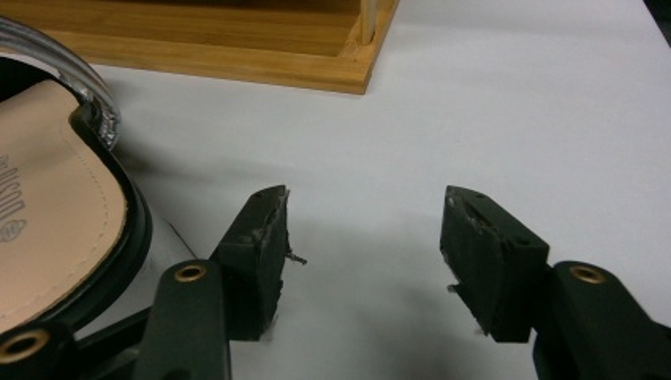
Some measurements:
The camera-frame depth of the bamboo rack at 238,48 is 8 inches.
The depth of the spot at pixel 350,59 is 8 inches.
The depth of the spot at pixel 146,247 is 3 inches.
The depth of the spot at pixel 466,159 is 6 inches.
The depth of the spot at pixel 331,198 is 6 inches.
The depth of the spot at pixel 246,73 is 8 inches.
